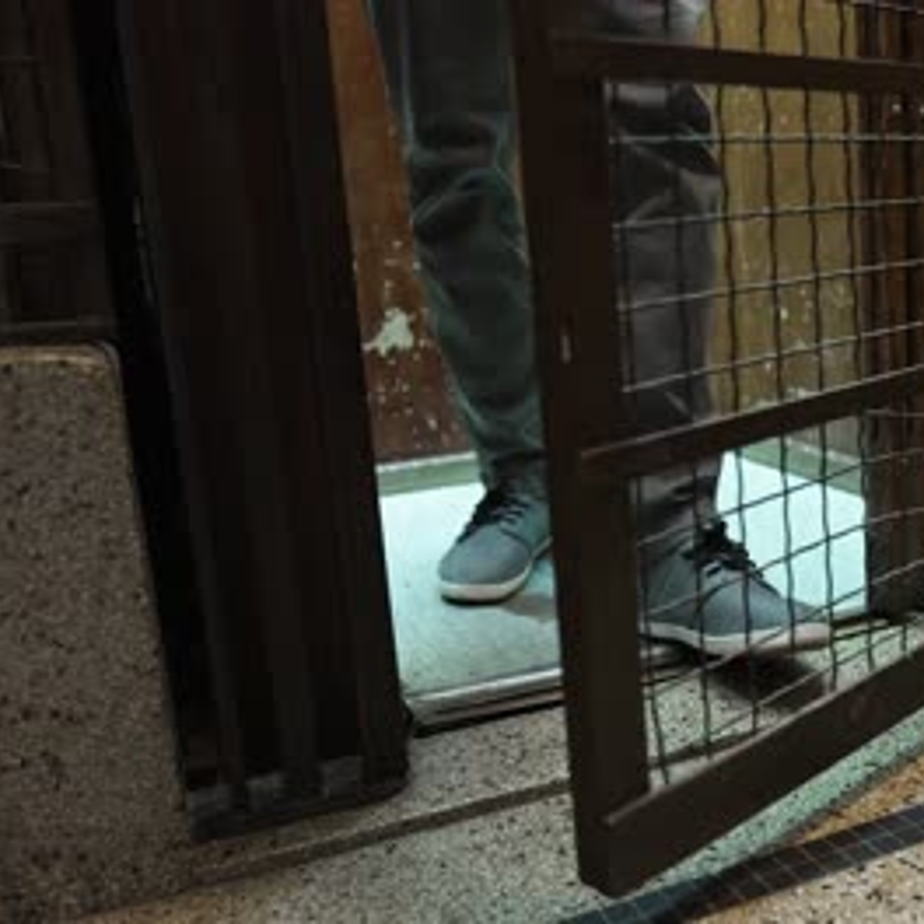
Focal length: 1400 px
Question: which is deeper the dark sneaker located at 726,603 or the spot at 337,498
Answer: The dark sneaker located at 726,603.

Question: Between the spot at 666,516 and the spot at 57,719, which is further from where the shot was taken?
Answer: The spot at 666,516.

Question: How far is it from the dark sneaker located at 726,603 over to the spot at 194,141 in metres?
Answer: About 1.0 m.

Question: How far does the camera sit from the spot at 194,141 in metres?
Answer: About 1.6 m.

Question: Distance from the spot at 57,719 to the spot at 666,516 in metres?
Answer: About 0.9 m.

